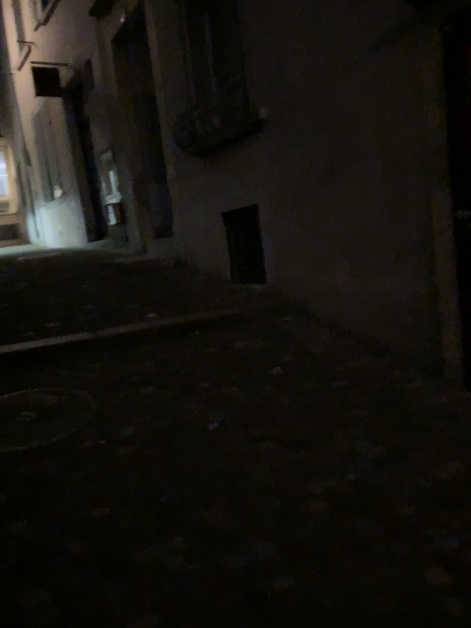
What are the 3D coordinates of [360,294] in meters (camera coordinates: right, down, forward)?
(0.88, -0.09, 3.56)

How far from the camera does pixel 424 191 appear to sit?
9.53ft

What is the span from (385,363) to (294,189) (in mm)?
1611

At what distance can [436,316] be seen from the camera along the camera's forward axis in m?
2.98

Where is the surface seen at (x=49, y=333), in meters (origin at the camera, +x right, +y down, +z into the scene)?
(-1.39, 0.20, 3.84)

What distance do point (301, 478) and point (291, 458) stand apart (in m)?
0.15

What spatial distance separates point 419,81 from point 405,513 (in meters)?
2.24

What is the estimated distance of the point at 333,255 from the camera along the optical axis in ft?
12.3

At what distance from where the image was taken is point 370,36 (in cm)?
309

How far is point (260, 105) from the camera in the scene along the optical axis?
434 cm

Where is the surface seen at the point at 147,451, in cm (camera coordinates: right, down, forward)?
(-40, 66, 234)

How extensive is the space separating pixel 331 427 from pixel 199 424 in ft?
2.20

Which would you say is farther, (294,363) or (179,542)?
(294,363)

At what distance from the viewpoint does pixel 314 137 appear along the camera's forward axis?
3.75m

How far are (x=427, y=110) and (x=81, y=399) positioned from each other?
2481mm

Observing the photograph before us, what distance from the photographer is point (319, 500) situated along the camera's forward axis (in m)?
2.02

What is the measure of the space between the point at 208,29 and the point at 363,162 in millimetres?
2339

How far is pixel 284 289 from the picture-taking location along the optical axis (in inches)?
177

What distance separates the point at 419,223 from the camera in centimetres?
298
